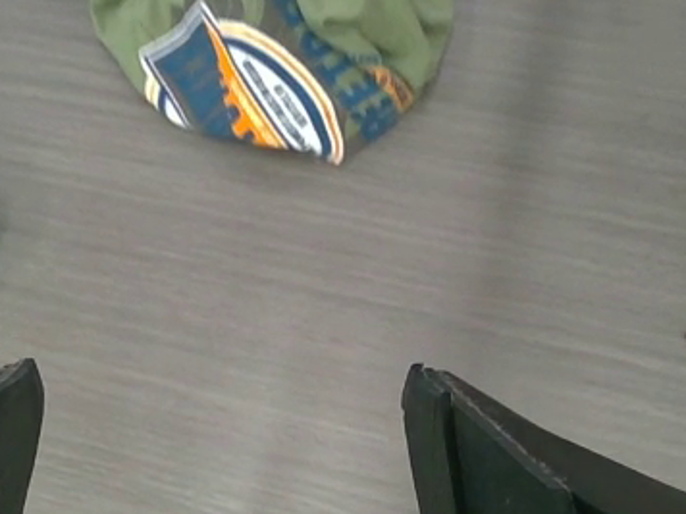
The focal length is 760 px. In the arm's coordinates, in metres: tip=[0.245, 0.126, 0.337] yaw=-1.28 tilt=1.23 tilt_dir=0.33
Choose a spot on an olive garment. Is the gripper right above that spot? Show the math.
Olive garment: pixel (274, 4)
Going straight down, the gripper lands at: (293, 505)
Error right in the picture ≈ -0.002 m
Error up in the picture ≈ 0.303 m
Picture right, in the arm's axes = (cos(yaw), sin(yaw)) = (cos(-1.28), sin(-1.28)) = (0.287, -0.958)
Picture up, in the arm's axes = (-sin(yaw), cos(yaw)) = (0.958, 0.287)
Move = error right · picture right + error up · picture up = -0.002 · (0.287, -0.958) + 0.303 · (0.958, 0.287) = (0.290, 0.089) m
Target = tip + move = (0.245, 0.126) + (0.290, 0.089) = (0.535, 0.215) m
Length of the move = √(0.290² + 0.089²) = 0.303 m
Lined up (within 0.02 m)? 0.303 ≥ 0.02, so no
